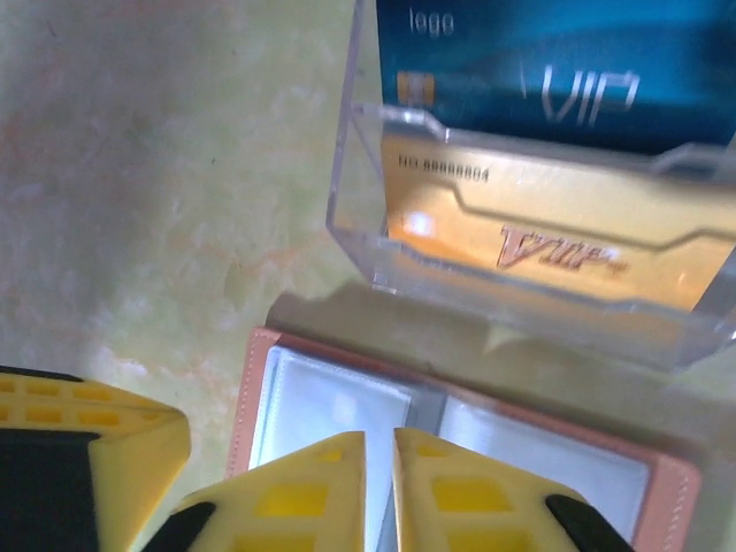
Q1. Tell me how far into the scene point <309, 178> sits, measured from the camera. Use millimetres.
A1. 180mm.

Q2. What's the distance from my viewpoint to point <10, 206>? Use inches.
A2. 10.0in.

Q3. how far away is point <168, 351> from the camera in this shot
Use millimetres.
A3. 210mm.

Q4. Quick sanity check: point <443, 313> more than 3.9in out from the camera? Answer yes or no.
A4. Yes.

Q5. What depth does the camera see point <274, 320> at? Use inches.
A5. 7.4in.

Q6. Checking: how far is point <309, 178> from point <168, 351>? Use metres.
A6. 0.107m.

